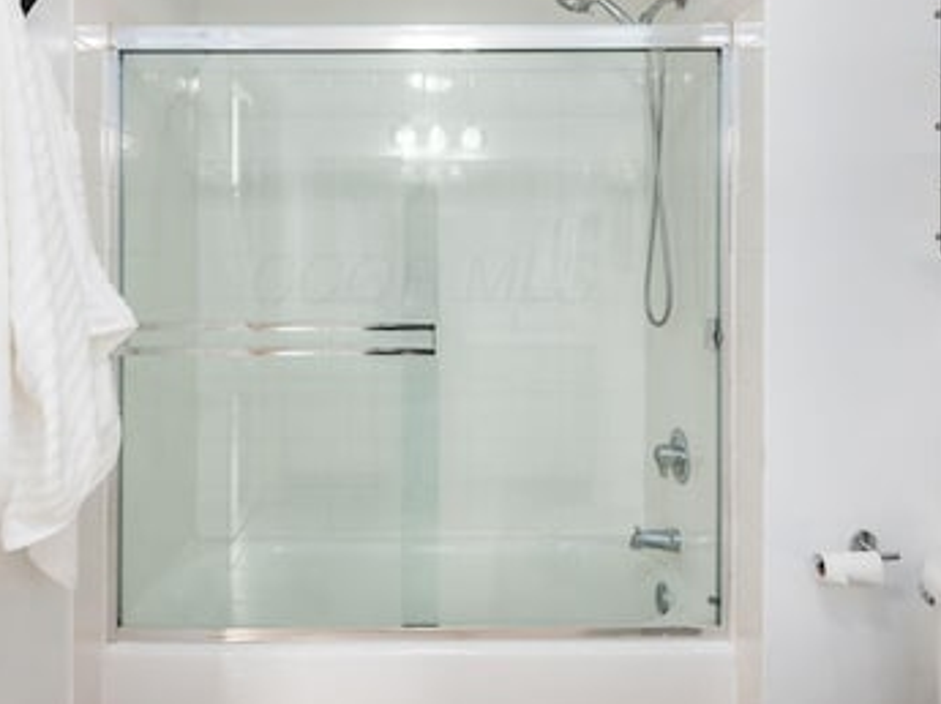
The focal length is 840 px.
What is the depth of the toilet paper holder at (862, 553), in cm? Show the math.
Endpoints: (813, 557), (902, 557)
Actual span ≈ 16.9 cm
Span in the image = 902 - 813 = 89 px
Depth = focal length · actual span / span in the image = 840 · 16.9 / 89 = 159.5 cm
